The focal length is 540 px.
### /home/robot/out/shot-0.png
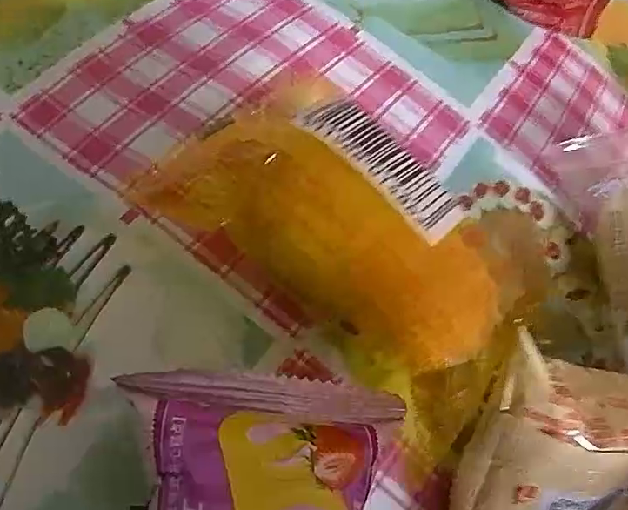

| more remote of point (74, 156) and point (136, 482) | point (74, 156) |
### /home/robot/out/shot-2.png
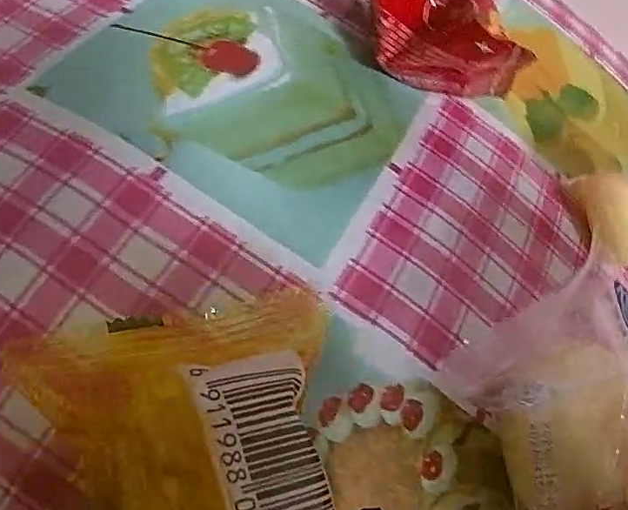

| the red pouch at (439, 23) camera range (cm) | 18.3 |
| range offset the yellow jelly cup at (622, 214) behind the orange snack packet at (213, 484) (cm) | 11.3 |
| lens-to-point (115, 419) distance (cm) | 8.5 |
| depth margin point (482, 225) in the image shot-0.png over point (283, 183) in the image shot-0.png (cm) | 6.3 |
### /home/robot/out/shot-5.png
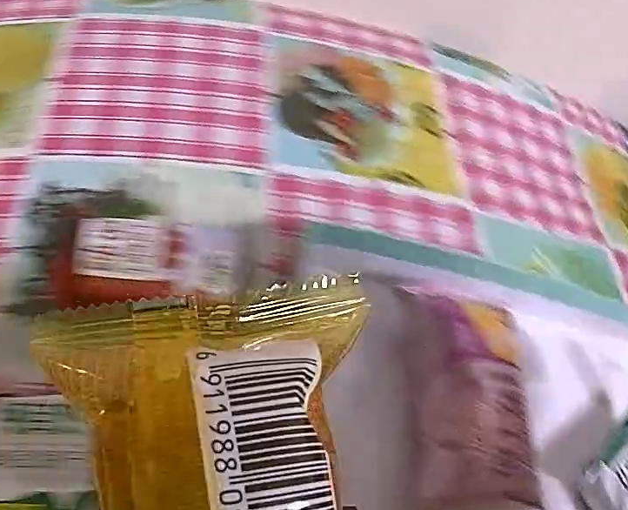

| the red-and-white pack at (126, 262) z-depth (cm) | 20.1 |
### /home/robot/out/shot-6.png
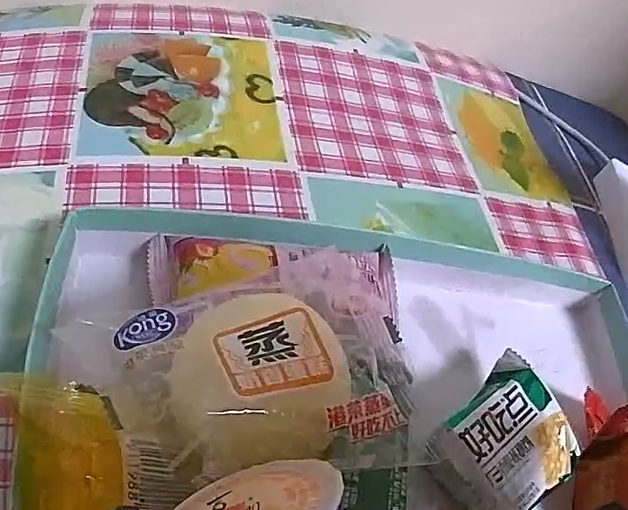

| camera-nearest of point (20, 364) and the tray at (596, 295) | point (20, 364) |
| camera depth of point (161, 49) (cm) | 32.2 |
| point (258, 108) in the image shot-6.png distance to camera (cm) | 31.7 |
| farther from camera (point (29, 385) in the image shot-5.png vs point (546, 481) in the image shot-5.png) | point (546, 481) in the image shot-5.png |
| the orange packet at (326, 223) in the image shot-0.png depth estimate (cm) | 12.1 |
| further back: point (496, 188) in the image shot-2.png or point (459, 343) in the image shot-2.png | point (496, 188) in the image shot-2.png |
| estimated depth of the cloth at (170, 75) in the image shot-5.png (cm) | 30.1 |
